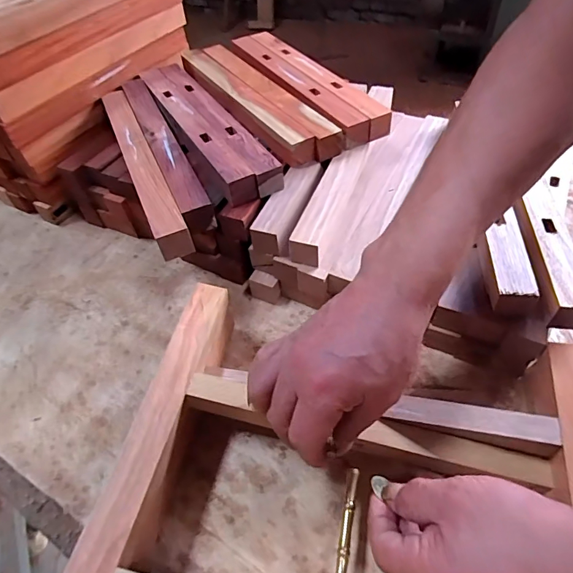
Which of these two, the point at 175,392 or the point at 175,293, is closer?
the point at 175,392

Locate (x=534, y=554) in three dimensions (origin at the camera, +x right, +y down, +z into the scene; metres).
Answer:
(0.128, 0.138, 0.220)

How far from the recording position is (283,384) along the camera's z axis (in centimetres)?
28.1

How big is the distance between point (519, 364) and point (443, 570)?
0.212 m

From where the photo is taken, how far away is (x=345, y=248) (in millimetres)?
435

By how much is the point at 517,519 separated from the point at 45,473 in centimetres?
36.1

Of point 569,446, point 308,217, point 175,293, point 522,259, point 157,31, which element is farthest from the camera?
point 157,31

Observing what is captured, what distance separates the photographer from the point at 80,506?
34.7cm

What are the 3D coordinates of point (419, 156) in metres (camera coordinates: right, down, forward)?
(0.165, -0.161, 0.530)

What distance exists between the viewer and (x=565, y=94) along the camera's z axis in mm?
259

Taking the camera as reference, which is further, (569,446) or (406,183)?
(406,183)

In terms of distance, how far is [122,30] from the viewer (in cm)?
56.3

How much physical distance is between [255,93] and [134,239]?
0.795ft

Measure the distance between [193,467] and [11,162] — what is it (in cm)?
44.2

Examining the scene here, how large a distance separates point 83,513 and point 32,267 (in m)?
0.324

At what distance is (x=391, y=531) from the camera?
0.886 ft

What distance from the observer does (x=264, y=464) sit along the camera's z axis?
36.0 centimetres

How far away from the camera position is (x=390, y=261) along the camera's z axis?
27.4cm

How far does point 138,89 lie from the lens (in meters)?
0.577

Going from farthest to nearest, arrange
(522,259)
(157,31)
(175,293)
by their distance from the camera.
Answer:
(157,31) > (175,293) > (522,259)

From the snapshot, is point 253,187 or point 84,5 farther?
point 84,5

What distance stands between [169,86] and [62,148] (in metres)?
0.161

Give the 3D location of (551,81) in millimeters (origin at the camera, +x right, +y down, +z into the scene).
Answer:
(159, -123, 256)
